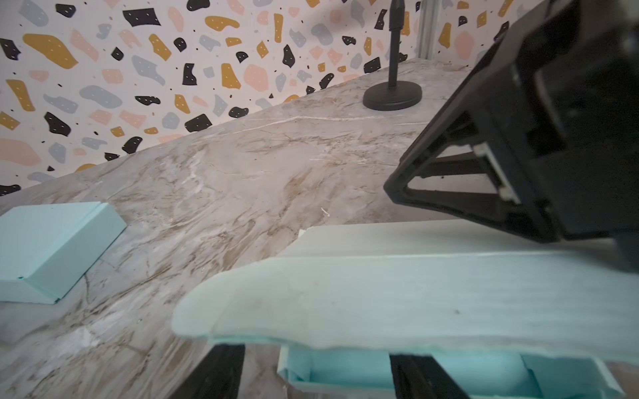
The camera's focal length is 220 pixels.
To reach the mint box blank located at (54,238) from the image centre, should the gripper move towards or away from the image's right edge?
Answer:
away from
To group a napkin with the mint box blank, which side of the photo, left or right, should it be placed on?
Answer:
left
